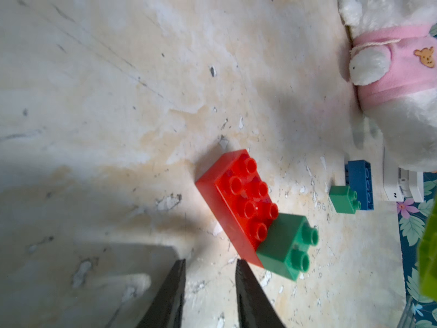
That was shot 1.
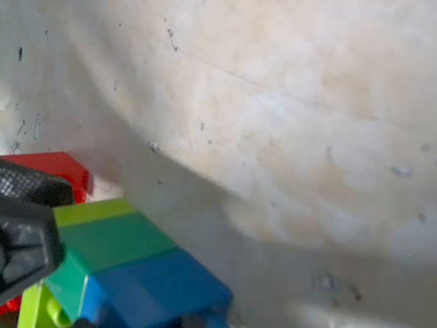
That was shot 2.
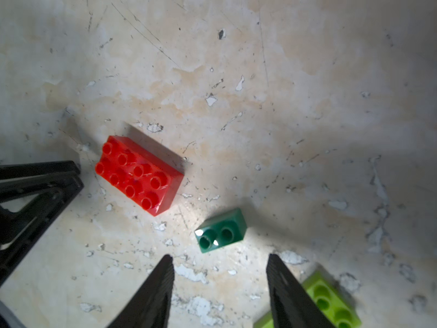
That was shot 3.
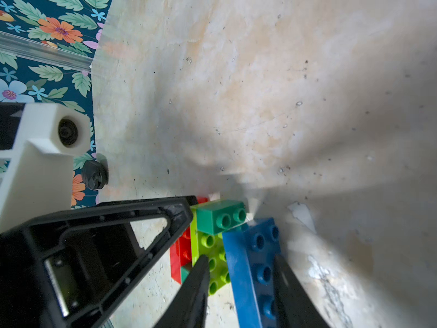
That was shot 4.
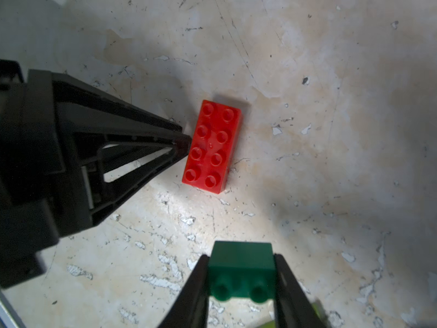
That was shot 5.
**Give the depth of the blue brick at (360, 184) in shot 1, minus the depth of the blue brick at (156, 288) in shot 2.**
14.1 centimetres

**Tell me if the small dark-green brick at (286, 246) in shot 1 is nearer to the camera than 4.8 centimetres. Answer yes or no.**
no

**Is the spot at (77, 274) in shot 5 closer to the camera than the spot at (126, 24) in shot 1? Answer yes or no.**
no

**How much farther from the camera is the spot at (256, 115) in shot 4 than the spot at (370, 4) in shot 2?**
4.5 centimetres

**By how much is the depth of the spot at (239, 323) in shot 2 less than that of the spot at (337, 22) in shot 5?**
2.9 centimetres

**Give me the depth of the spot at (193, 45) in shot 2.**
10.9 centimetres

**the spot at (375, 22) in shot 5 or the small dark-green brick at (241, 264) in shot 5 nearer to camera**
the small dark-green brick at (241, 264) in shot 5

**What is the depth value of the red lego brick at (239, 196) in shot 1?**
9.9 centimetres

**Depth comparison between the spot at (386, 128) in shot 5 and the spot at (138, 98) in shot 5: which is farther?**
the spot at (138, 98) in shot 5

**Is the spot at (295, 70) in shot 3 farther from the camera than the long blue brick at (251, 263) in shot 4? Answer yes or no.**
yes

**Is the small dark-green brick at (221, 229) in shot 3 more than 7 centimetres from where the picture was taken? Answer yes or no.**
yes

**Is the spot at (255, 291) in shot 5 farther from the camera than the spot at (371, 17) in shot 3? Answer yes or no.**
no

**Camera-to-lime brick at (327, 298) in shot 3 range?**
11.3 centimetres

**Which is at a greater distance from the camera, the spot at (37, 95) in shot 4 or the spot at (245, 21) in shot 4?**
the spot at (37, 95) in shot 4

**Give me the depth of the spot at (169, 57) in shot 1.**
10.1 centimetres

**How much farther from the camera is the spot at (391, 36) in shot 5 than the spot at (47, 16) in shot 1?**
6.1 centimetres

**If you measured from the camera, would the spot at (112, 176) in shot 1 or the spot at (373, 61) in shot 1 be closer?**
the spot at (112, 176) in shot 1

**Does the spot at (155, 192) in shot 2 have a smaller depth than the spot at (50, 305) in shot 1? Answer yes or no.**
no

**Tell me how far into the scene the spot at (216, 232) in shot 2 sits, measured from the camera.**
11.2 centimetres

